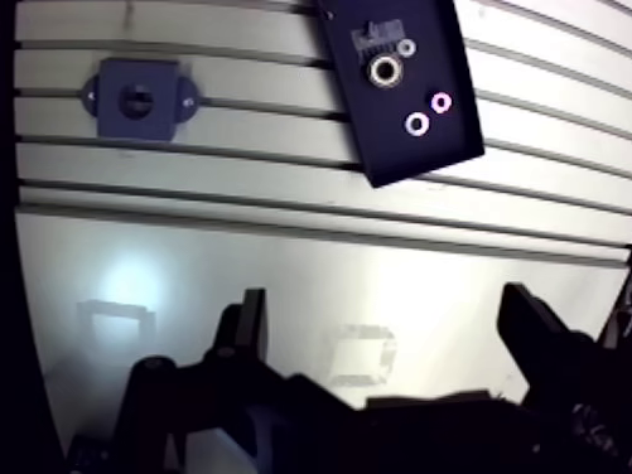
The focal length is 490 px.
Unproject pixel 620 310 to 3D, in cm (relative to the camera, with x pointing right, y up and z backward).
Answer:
(45.9, -10.9, -61.9)

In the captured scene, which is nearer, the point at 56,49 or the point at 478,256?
the point at 56,49

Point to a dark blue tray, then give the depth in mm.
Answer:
[452,143], 486 mm

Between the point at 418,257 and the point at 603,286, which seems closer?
the point at 418,257

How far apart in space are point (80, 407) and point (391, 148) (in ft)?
1.737

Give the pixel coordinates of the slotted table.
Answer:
(211, 259)

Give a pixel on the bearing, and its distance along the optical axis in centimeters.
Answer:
(382,71), 44.6 centimeters

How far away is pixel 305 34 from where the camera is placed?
430 millimetres

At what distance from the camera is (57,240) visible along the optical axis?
477mm

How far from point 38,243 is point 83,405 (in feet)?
0.824

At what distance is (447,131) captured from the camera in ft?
1.576

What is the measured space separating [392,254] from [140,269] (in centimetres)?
27.8

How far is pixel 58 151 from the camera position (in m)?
0.448

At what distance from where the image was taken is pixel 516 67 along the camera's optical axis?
1.517 feet

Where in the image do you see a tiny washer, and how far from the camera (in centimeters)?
(405, 47), 44.0 centimeters

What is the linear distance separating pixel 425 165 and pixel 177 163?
25.3 cm

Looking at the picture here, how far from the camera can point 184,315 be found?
0.537 metres

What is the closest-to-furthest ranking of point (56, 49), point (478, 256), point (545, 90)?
point (56, 49), point (545, 90), point (478, 256)

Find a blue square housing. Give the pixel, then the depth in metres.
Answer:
[136,100], 0.431 metres

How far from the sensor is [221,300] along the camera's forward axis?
0.534 meters

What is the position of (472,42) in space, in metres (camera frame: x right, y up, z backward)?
(0.162, 0.201, -0.453)

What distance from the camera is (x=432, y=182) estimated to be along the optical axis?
1.681 feet
